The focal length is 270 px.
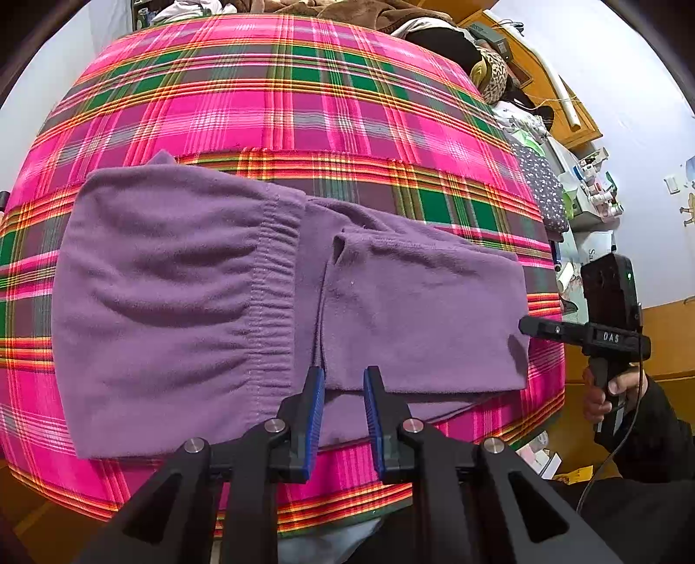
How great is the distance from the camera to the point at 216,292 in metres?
0.14

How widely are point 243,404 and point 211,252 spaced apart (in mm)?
91

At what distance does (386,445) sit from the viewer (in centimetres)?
7.3

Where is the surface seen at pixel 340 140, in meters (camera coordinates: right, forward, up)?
(-0.005, 0.222, 0.157)

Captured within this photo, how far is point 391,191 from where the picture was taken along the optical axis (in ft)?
0.75

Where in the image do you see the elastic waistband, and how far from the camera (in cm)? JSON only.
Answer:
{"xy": [274, 304], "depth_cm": 15.3}

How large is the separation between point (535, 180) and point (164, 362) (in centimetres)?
70.8

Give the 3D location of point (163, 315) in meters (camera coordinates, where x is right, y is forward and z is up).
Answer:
(-0.110, 0.134, -0.007)

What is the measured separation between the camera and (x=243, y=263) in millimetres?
149

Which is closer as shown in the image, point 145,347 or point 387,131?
point 145,347

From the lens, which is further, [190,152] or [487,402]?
[487,402]

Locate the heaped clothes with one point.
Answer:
(491, 78)

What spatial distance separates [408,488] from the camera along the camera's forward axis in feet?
0.61

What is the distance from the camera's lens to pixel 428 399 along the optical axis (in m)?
0.19

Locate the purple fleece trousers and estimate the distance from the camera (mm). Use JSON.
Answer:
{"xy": [174, 304], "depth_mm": 135}

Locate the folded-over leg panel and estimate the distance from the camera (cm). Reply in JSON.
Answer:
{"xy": [426, 313], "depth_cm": 20.1}

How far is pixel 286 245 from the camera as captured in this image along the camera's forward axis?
163mm

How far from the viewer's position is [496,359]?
221 mm

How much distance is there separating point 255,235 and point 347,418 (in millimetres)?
136

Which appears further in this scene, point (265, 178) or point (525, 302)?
point (525, 302)

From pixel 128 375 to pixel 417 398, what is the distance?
207 millimetres
